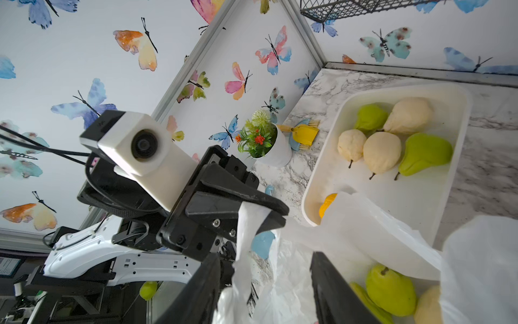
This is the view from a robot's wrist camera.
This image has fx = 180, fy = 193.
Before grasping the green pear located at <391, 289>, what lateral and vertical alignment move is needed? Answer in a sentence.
In the wrist camera view, aligning the jaws with the green pear located at <391, 289> takes a move of 7.9 inches to the right and 7.9 inches down.

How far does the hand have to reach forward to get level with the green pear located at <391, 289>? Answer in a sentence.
The green pear located at <391, 289> lies ahead of the gripper tips, along the gripper axis, by 4.2 inches.

